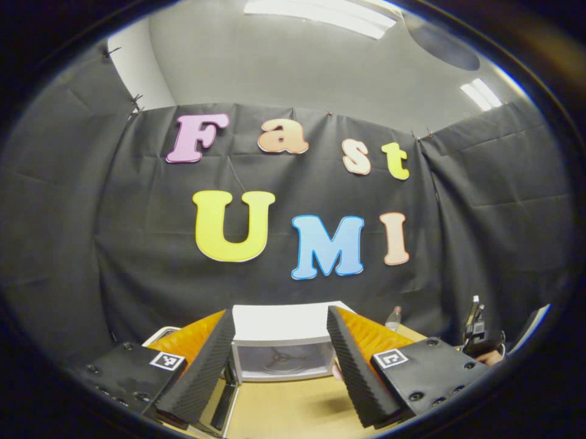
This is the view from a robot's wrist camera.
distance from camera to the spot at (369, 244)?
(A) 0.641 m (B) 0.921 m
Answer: B
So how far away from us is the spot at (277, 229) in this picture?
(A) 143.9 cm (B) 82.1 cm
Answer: B
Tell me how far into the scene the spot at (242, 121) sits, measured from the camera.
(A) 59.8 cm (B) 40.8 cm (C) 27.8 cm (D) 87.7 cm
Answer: D
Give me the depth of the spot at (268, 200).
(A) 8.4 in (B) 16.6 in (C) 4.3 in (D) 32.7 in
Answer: D
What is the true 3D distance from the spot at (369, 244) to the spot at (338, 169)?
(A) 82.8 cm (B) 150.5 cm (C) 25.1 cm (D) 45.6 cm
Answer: D
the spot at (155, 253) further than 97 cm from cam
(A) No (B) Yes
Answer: A
